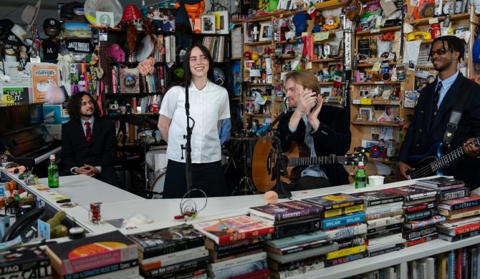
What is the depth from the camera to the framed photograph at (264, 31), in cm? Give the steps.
Opposite edges: (266, 22), (264, 41)
Physical size parallel to the image plane: about 27.8 cm
Apparent size = sqrt((266 - 264)^2 + (41 - 22)^2) = 19 px
Focal length: about 470 px
Depth = focal length * physical size / apparent size = 470 * 27.8 / 19 = 687.7 cm
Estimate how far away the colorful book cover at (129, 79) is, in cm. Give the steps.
Opposite edges: (129, 68), (129, 93)
Physical size parallel to the image plane: about 33.6 cm
Apparent size = 93 - 68 = 25 px
Depth = focal length * physical size / apparent size = 470 * 33.6 / 25 = 631.7 cm
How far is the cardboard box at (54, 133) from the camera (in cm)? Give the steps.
Opposite edges: (45, 126), (61, 126)
Physical size parallel to the image plane: about 20.0 cm
Apparent size = 61 - 45 = 16 px
Depth = focal length * physical size / apparent size = 470 * 20.0 / 16 = 587.5 cm
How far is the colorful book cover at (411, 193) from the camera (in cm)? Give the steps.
Opposite edges: (385, 190), (436, 190)
Physical size parallel to the image plane: about 24.7 cm
Apparent size = 436 - 385 = 51 px
Depth = focal length * physical size / apparent size = 470 * 24.7 / 51 = 227.6 cm
